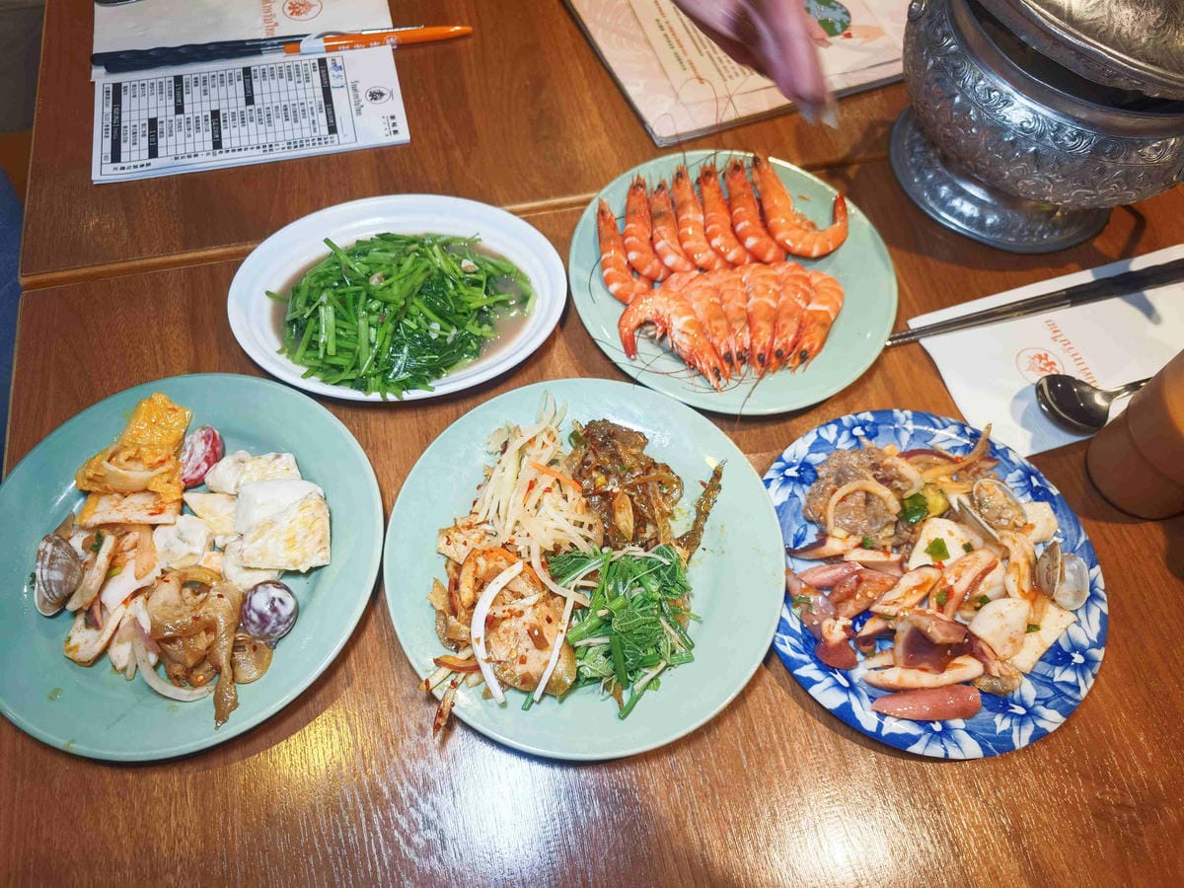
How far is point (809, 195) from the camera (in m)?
0.487
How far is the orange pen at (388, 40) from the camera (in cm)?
58.8
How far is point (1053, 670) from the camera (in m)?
0.407
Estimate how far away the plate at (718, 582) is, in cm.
41.0
